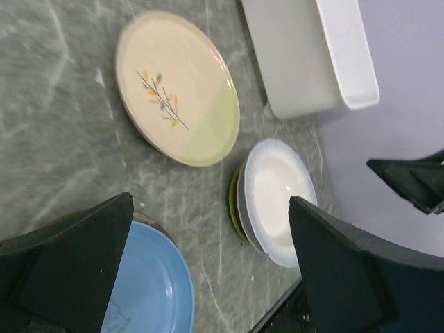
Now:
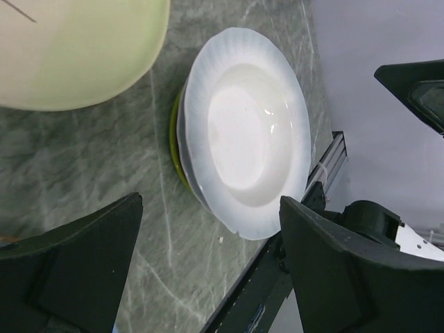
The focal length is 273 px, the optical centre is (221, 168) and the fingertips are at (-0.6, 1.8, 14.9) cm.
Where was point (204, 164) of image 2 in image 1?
[252, 206]
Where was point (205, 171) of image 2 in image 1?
[252, 210]
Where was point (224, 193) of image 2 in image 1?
[261, 227]
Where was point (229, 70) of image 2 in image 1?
[266, 160]
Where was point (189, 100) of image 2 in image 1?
[247, 171]
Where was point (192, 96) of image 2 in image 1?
[248, 169]
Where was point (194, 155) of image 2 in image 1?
[248, 199]
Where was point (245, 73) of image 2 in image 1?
[274, 164]
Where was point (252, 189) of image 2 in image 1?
[278, 237]
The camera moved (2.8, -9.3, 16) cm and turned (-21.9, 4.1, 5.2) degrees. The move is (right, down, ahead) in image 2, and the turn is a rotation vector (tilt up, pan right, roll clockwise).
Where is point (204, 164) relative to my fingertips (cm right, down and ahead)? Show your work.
In image 1: (252, 206)
Lens distortion: small
With the camera's turn undone = (252, 206) rotated by (21.9, -4.1, -5.2) degrees = (231, 98)
Shift in y = 98 - 164 = -66 px
Pixels from centre = 98 - 168 = -70 px
Depth = (focal length * move down - pixels from centre * move ahead) / shift = (273 * (-9.3) - (-70) * 16) / (-66) = (-2538.9 - (-1120)) / (-66) = -1418.9 / (-66) = 21.5 cm
Right of the camera = (x - centre x) * depth / focal length = (204 - 221) * 21.5 / 273 = -1.3 cm
Down from the camera = (y - centre y) * depth / focal length = (164 - 168) * 21.5 / 273 = -0.3 cm
Offset = (right, down, depth) - fingertips = (-1.3, -0.3, 21.5) - (-0.6, 1.8, 14.9) = (-0.7, -2.1, 6.6) cm
If I closed now, would that point be between the fingertips? no
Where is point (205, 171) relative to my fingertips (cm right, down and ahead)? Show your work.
In image 1: (252, 210)
Lens distortion: small
With the camera's turn undone = (252, 210) rotated by (21.9, -4.1, -5.2) degrees = (231, 102)
Shift in y = 102 - 171 = -69 px
Pixels from centre = 102 - 168 = -66 px
Depth = (focal length * move down - pixels from centre * move ahead) / shift = (273 * (-9.3) - (-66) * 16) / (-69) = (-2538.9 - (-1056)) / (-69) = -1482.9 / (-69) = 21.5 cm
Right of the camera = (x - centre x) * depth / focal length = (205 - 221) * 21.5 / 273 = -1.3 cm
Down from the camera = (y - centre y) * depth / focal length = (171 - 168) * 21.5 / 273 = 0.2 cm
Offset = (right, down, depth) - fingertips = (-1.3, 0.2, 21.5) - (-0.6, 1.8, 14.9) = (-0.7, -1.6, 6.6) cm
If I closed now, would that point be between the fingertips? no
